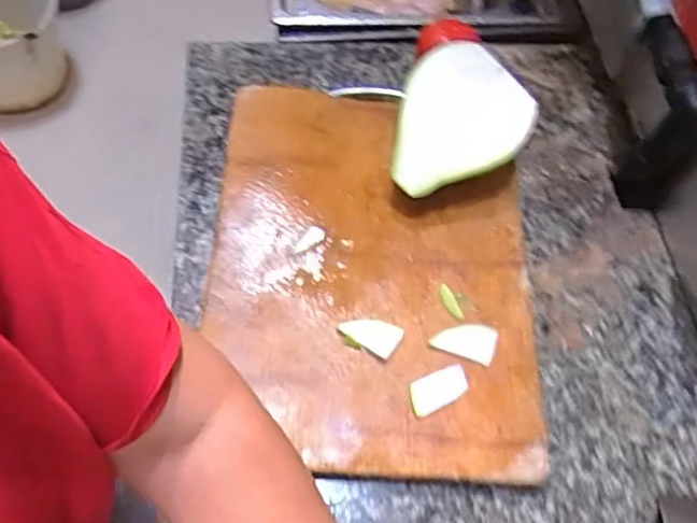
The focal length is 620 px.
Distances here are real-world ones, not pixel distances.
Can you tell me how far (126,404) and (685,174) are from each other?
1.854 ft

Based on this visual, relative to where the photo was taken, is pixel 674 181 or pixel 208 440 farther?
pixel 674 181

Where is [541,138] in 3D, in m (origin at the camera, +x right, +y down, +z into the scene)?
(0.212, -0.135, 0.679)

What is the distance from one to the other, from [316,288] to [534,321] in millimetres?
204

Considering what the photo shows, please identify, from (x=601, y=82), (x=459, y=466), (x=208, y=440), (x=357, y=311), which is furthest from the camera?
(x=601, y=82)

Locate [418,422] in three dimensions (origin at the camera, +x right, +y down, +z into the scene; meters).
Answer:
(0.059, 0.134, 0.515)

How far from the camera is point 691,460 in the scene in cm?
53.3

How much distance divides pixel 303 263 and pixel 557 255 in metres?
0.253

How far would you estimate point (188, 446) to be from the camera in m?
0.309

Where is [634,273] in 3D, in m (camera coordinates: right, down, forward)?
(0.282, 0.012, 0.609)

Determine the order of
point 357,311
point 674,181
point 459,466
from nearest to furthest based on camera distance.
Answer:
point 459,466 < point 357,311 < point 674,181

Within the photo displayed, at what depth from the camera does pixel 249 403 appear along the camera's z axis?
0.326 m

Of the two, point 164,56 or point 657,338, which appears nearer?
point 657,338

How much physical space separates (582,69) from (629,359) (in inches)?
13.64

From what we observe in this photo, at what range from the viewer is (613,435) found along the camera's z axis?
0.539m

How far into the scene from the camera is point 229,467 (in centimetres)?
31.1

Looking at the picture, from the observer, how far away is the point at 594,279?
602 mm

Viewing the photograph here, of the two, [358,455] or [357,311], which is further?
[357,311]

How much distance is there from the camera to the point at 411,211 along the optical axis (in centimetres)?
60.4

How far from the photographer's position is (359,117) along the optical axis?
0.645 m

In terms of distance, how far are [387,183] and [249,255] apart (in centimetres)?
15.5

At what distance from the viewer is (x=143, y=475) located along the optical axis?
1.034 feet

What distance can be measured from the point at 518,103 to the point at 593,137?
0.518 ft
